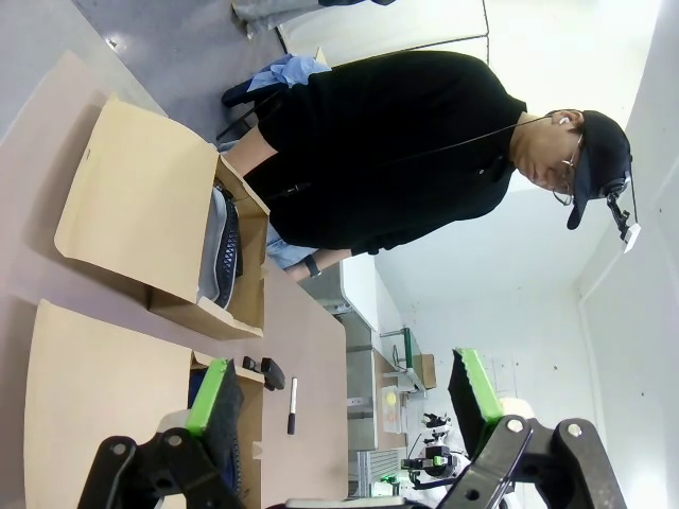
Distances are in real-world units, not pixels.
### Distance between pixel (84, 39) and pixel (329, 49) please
Around 216 centimeters.

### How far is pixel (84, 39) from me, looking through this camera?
About 111 centimeters from the camera.

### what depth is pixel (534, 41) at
Approximately 235 centimeters.

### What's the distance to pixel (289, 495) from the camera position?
73 centimeters, roughly.

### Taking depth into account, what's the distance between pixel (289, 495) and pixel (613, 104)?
Looks like 359 centimeters.

